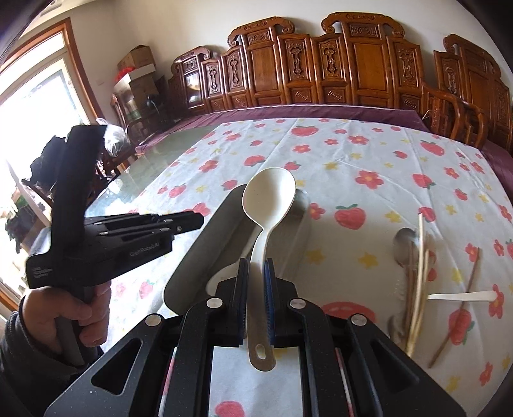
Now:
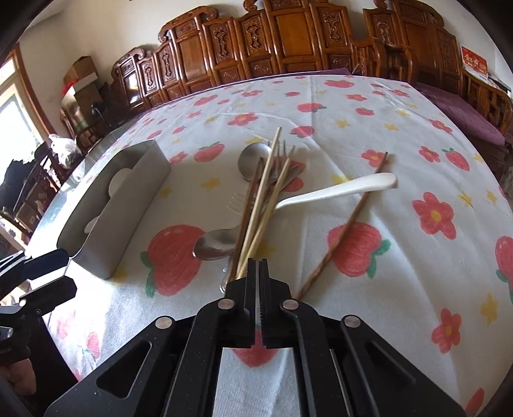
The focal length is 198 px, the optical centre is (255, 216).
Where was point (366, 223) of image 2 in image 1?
[466, 309]
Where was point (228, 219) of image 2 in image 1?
[393, 303]
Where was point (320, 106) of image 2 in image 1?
[430, 182]
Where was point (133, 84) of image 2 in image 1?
[194, 84]
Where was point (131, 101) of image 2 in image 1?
[190, 100]
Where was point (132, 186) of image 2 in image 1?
[294, 253]
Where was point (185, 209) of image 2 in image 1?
[349, 285]
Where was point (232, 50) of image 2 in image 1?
[307, 70]
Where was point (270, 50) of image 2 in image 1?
[345, 78]
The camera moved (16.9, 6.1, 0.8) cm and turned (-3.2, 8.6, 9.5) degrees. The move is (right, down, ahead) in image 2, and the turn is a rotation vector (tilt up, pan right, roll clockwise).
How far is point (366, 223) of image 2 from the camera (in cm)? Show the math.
Same point in image 1: (466, 309)
Lens distortion: too large to triangulate
Depth by eye ≈ 15.0 cm
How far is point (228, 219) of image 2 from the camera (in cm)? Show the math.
Same point in image 1: (393, 303)
Lens distortion: too large to triangulate
Depth by eye ≈ 19.0 cm
